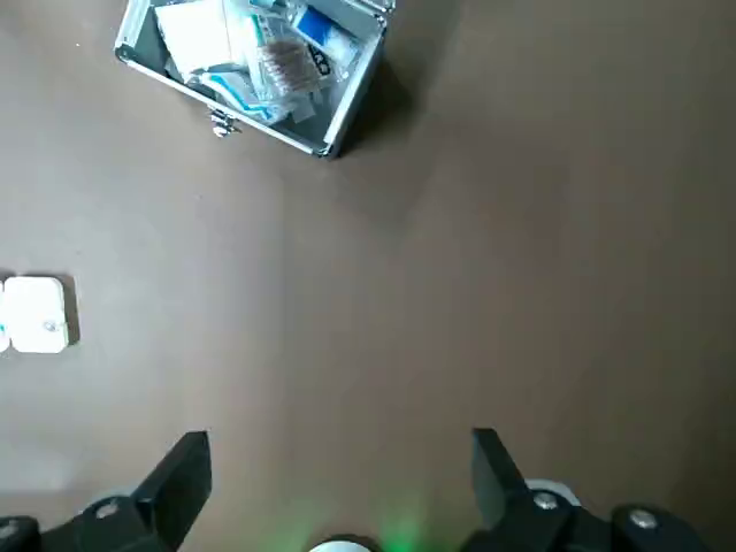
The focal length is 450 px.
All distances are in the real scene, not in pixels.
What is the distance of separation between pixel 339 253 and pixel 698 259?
513mm

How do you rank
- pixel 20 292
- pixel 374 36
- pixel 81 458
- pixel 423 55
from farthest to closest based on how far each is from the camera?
pixel 81 458 > pixel 20 292 > pixel 423 55 > pixel 374 36

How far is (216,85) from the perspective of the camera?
489 mm

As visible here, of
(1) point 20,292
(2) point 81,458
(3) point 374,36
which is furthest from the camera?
(2) point 81,458

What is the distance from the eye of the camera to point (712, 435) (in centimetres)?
68.7

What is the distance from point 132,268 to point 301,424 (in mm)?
338

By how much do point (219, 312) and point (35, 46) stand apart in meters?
0.416

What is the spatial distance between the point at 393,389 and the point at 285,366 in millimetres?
165

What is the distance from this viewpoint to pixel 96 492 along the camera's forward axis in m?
0.705

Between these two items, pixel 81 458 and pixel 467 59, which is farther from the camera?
pixel 81 458

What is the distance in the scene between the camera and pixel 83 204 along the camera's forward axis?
0.613 metres

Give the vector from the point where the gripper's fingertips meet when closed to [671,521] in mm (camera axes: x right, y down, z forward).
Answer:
(69, -6, -68)

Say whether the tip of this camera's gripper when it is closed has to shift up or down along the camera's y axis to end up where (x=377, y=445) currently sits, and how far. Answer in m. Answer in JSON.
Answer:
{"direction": "down", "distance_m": 0.205}

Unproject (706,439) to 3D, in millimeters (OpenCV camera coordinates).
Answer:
(526, 252, 689)

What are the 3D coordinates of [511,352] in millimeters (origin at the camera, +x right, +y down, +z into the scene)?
(210, 110, 659)

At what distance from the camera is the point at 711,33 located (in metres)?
0.572

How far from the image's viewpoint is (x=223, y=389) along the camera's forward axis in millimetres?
670

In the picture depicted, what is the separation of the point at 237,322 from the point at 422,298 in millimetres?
271

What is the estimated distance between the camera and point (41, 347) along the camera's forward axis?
0.636m

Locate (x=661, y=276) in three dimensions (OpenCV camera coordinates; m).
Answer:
(0.421, -0.002, 0.636)

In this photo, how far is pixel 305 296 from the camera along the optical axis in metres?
0.641

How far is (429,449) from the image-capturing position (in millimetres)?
691

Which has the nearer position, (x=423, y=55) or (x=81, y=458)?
(x=423, y=55)

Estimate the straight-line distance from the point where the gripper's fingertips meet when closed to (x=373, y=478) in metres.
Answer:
0.605

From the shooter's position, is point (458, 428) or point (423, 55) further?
point (458, 428)

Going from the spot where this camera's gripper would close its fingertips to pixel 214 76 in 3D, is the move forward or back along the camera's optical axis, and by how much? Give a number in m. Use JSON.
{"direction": "forward", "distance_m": 0.336}

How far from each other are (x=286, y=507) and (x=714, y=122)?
839 mm
